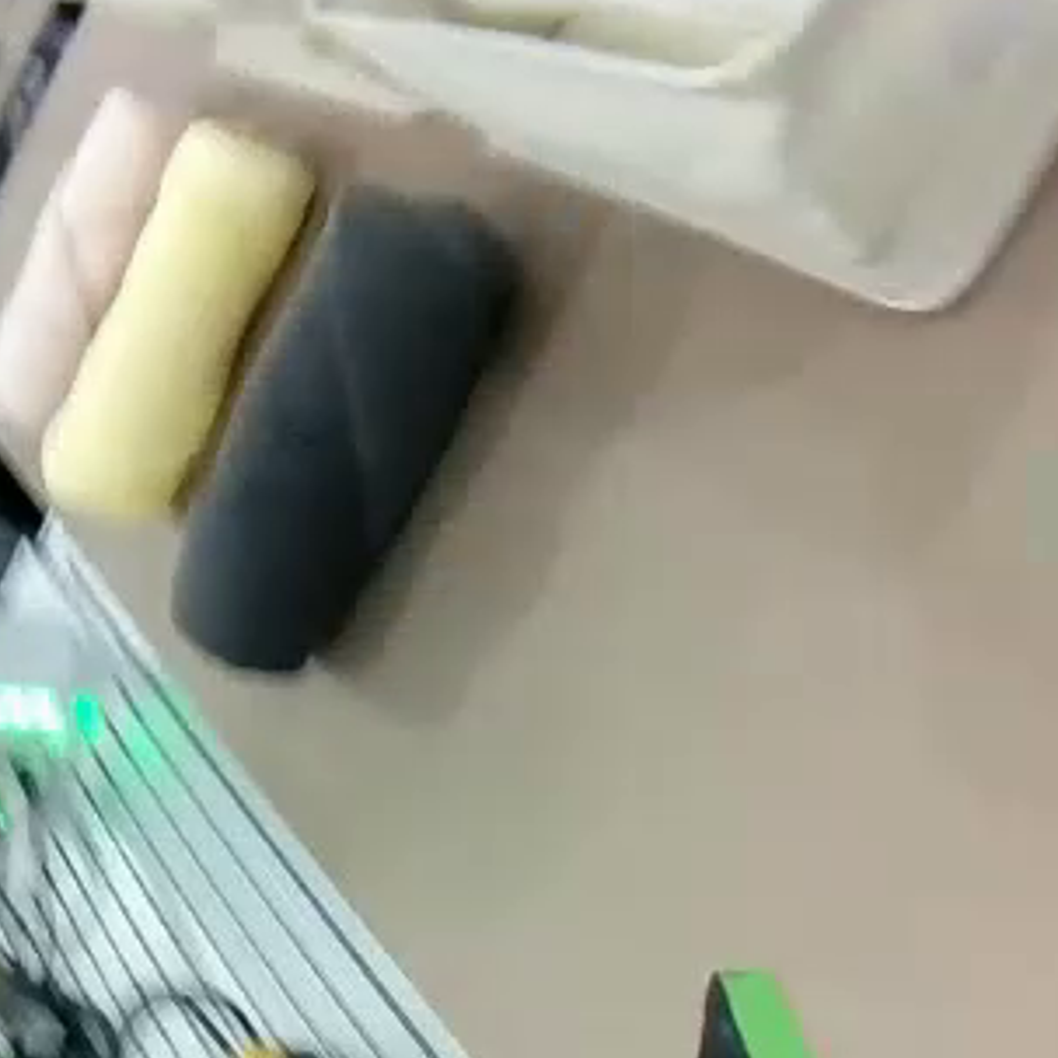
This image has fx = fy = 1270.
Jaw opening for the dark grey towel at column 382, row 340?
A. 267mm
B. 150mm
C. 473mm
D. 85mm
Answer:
D
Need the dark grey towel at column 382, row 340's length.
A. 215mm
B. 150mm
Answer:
A
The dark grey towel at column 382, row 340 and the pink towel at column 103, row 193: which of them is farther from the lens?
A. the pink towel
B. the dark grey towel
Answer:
A
